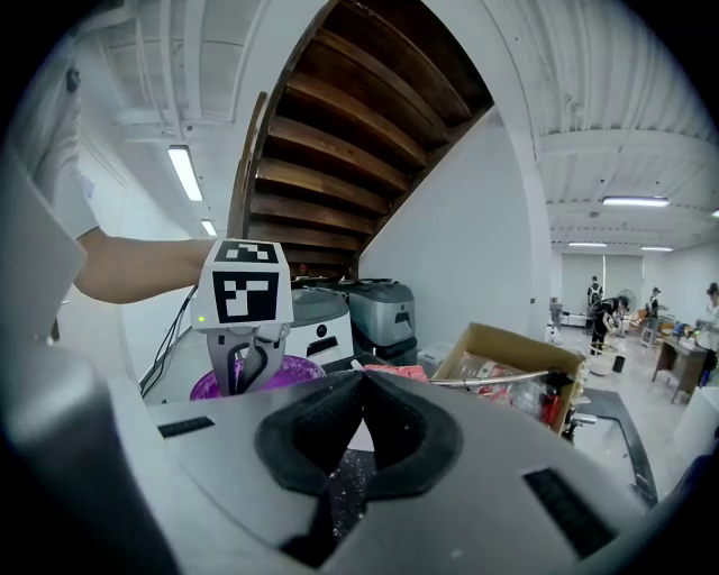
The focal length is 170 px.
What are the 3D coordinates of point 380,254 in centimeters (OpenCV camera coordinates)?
(18.1, -35.0, 174.8)

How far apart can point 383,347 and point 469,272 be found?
80.4 cm

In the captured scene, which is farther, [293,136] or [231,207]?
[231,207]

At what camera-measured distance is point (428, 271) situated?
52.59 inches

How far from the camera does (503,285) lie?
93.0 cm

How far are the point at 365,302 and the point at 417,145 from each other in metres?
1.301

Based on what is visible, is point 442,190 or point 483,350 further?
point 442,190

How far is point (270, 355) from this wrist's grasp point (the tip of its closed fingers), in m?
0.135

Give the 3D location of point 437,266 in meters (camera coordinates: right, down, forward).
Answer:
(0.590, -0.167, 1.275)

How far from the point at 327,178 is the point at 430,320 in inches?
54.61

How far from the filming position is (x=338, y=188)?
1.198m

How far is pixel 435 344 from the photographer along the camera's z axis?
3.522ft

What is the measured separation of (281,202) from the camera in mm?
1144

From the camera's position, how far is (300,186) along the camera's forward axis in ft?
3.390

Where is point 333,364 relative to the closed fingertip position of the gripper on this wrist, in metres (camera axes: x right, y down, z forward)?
(-0.090, 0.198, 0.416)

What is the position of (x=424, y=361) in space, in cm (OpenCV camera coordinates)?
(36.4, 43.7, 93.4)

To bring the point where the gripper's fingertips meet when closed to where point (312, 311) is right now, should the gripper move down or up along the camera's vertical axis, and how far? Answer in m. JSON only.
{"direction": "down", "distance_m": 0.042}

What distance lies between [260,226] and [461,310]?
5.679 feet

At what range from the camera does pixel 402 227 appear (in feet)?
4.924

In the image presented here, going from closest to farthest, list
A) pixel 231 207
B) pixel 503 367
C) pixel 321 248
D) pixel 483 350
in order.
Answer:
pixel 503 367
pixel 483 350
pixel 231 207
pixel 321 248

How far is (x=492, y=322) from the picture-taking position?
3.226 feet

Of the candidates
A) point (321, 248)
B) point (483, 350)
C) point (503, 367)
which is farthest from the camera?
point (321, 248)

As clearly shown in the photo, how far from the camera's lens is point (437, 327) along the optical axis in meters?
1.296

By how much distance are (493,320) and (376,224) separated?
4.466 feet

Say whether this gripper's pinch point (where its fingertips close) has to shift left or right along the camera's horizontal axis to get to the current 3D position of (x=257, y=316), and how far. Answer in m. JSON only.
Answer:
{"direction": "left", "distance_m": 0.086}

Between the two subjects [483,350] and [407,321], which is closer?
[483,350]

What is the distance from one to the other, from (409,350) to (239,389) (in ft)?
4.047
